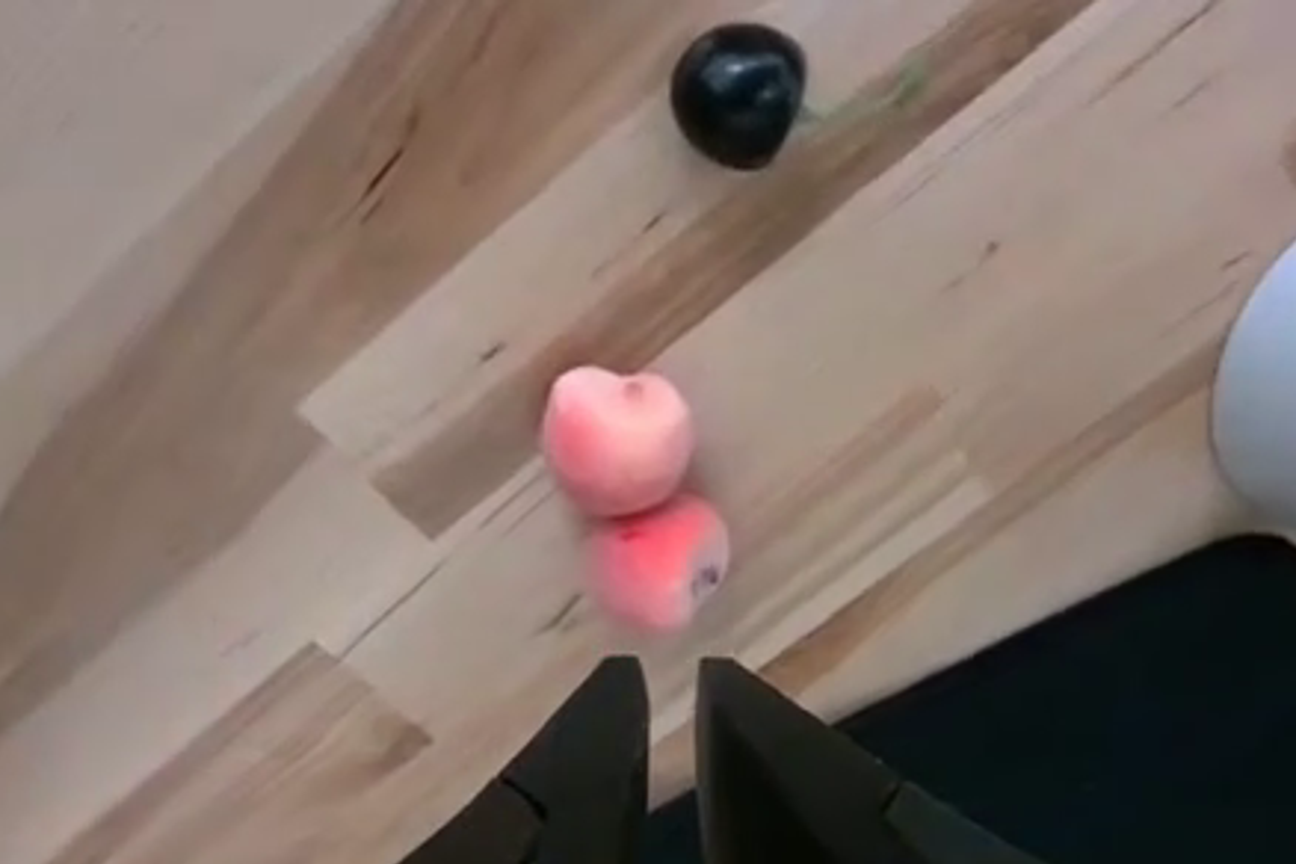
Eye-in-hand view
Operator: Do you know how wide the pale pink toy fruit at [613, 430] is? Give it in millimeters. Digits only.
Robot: 31
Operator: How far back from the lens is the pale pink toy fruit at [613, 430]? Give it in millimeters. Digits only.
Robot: 194
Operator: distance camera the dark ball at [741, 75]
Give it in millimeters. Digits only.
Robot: 173
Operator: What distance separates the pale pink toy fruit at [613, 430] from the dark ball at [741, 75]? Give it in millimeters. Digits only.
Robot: 69
